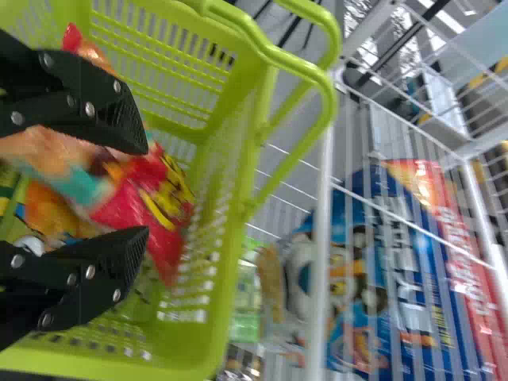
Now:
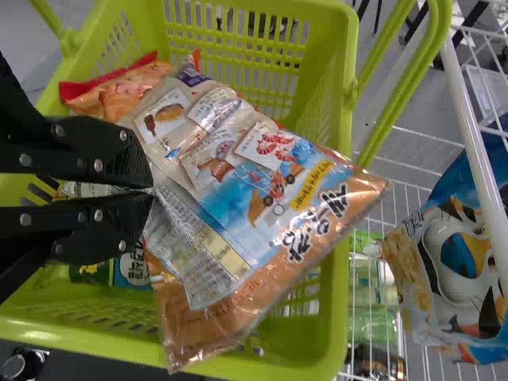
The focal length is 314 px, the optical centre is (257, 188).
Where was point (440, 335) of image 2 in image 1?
[284, 344]
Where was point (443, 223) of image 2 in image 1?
[305, 249]
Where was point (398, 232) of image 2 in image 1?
[271, 250]
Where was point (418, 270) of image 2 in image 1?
[278, 287]
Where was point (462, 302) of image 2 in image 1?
[304, 319]
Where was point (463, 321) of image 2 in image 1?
[300, 335]
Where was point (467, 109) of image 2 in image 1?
[324, 167]
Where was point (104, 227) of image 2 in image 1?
on the gripper
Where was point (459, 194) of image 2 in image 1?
hidden
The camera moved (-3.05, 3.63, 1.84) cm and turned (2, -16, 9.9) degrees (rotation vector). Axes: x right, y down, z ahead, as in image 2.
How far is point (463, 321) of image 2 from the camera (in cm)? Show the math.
Same point in image 1: (300, 335)
Lens distortion: small
Without the rotation = (300, 335) rotated by (-2, 16, -9.9) degrees = (427, 345)
Disparity in x = 427 - 463 = -36 px
Pixels from centre = 427 - 257 = 170 px
Depth = (focal length × move right - pixels from centre × move ahead) / disparity = (314 × (-3.05) - 170 × 1.84) / (-36) = (-957.7 - 312.8) / (-36) = -1270.5 / (-36) = 35.3 cm
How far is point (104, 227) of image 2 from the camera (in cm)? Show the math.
Same point in image 1: it moves with the camera, so can't triangulate
Depth by eye ≈ 13.4 cm
